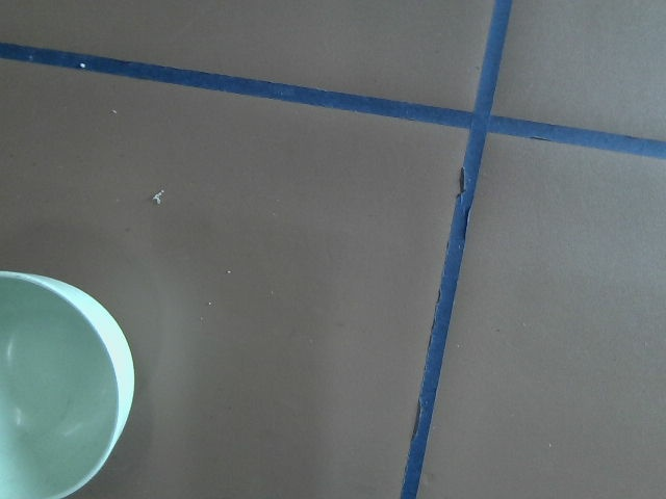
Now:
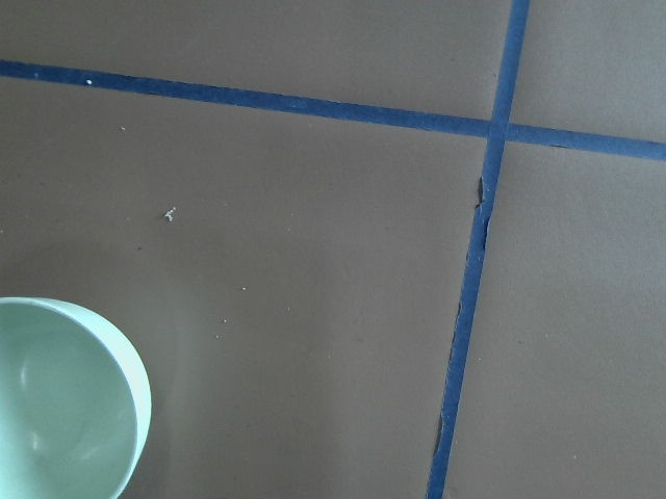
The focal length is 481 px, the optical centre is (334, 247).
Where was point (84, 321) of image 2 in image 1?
[70, 297]
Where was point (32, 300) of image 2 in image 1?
[20, 275]
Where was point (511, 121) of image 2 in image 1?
[493, 113]
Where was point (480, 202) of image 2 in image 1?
[461, 191]
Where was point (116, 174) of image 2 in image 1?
[106, 156]
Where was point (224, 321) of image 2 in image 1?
[208, 303]
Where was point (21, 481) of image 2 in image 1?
[3, 456]
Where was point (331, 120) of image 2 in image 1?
[318, 108]
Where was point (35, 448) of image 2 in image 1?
[19, 424]
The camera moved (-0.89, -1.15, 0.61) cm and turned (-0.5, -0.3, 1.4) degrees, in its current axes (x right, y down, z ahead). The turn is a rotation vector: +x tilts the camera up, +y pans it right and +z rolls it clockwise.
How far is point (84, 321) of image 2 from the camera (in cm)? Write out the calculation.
Same point in image 1: (70, 297)
Lens distortion: small
Corrected for the turn = (70, 297) rotated by (0.5, 0.3, -1.4) degrees = (75, 299)
Disparity in y = 299 - 321 = -22 px
Pixels from centre = 299 - 247 = 52 px
Depth = (focal length × move down - pixels from centre × move ahead) / disparity = (481 × (-1.15) - 52 × 0.61) / (-22) = (-553.15 - 31.72) / (-22) = -584.87 / (-22) = 26.6 cm
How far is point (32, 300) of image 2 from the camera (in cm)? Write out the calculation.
Same point in image 1: (20, 275)
Lens distortion: small
Corrected for the turn = (20, 275) rotated by (0.5, 0.3, -1.4) degrees = (24, 278)
Disparity in y = 278 - 300 = -22 px
Pixels from centre = 278 - 247 = 31 px
Depth = (focal length × move down - pixels from centre × move ahead) / disparity = (481 × (-1.15) - 31 × 0.61) / (-22) = (-553.15 - 18.91) / (-22) = -572.06 / (-22) = 26.0 cm
